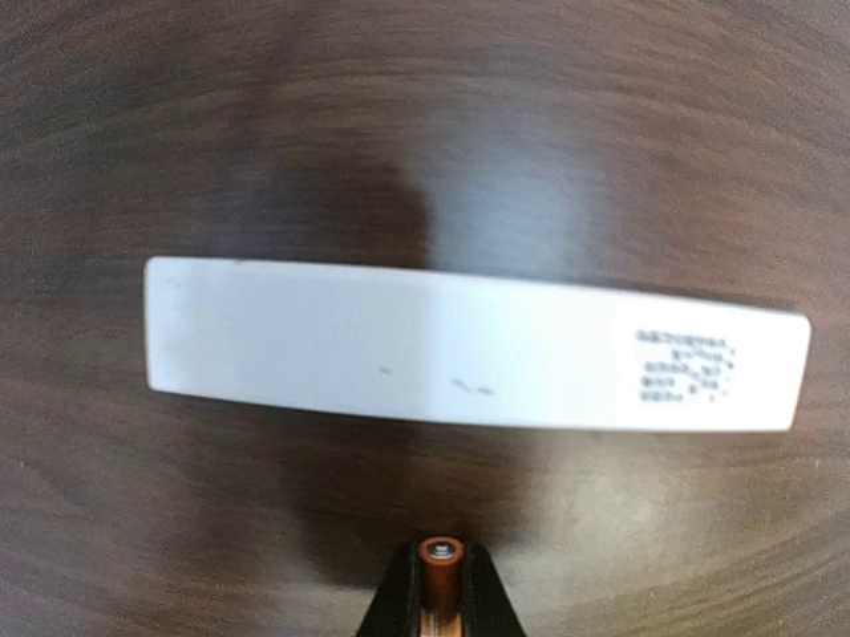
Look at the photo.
The white strip near column 343, row 339 measures 2.8 cm across.
In this image, the depth of the white strip near column 343, row 339 is roughly 8.3 cm.
